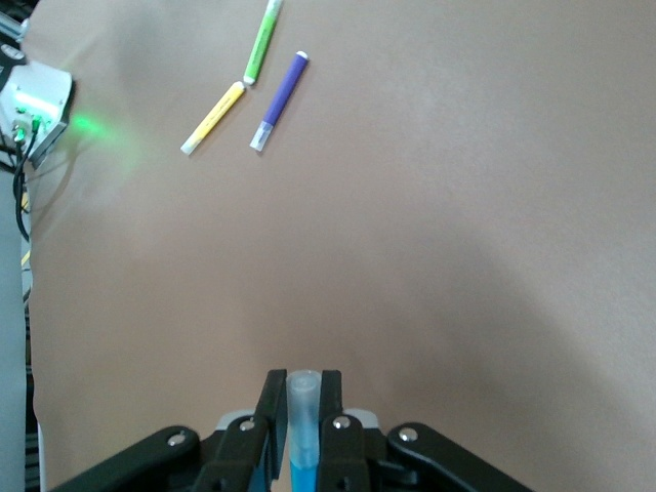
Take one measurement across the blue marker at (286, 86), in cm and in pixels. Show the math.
Real span ≈ 13.2 cm
Endpoints: (255, 148), (304, 53)
Apparent span = √((304 − 255)² + (148 − 53)²) = 107 px
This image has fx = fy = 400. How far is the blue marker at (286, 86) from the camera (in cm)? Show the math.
Distance = focal length × real span ÷ apparent span = 400 × 13.2 ÷ 107 = 49.3 cm
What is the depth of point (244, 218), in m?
0.49
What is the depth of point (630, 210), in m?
0.27
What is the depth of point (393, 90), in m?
0.41
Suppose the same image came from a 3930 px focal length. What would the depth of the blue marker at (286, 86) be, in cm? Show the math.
Distance = focal length × real span ÷ apparent span = 3930 × 13.2 ÷ 107 = 484.8 cm
